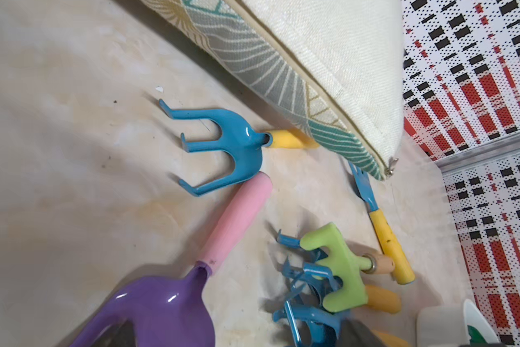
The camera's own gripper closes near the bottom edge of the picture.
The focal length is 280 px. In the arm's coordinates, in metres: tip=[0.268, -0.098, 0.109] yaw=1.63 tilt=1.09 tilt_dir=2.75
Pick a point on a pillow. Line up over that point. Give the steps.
Pillow: at (306, 21)
Where the gripper would land: (126, 331)
Error right in the image ≈ 0.041 m
Error up in the image ≈ 0.165 m
Image right, in the arm's axes = (cos(yaw), sin(yaw)) = (cos(1.63), sin(1.63)) = (-0.059, 0.998)
Image up, in the arm's axes = (-sin(yaw), cos(yaw)) = (-0.998, -0.059)
Move = error right × image right + error up × image up = 0.041 × (-0.059, 0.998) + 0.165 × (-0.998, -0.059) = (-0.167, 0.031) m
Goal = tip + move = (0.268, -0.098) + (-0.167, 0.031) = (0.101, -0.067) m
Length of the move = √((-0.167)² + 0.031²) = 0.170 m
Already lined up (within 0.02 m)? 0.170 ≥ 0.02, so no
